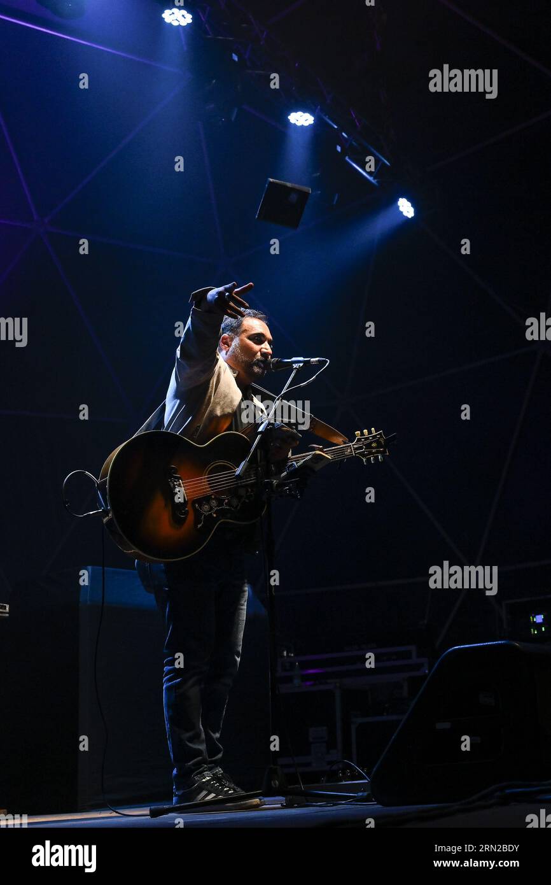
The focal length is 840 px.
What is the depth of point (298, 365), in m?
3.63
